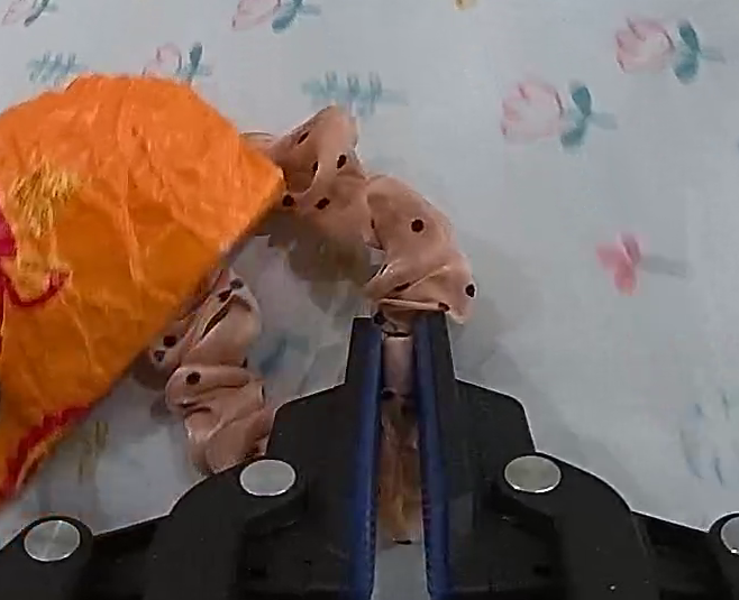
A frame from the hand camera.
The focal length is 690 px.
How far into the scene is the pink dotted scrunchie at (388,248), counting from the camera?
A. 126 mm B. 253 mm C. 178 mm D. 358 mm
A
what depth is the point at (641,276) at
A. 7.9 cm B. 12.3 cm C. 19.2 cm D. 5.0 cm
B
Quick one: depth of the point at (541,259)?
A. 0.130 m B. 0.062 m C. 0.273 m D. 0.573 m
A
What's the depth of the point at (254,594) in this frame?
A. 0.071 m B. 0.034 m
A
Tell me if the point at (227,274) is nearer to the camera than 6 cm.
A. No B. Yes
A
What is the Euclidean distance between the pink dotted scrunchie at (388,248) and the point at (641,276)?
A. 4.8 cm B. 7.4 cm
A
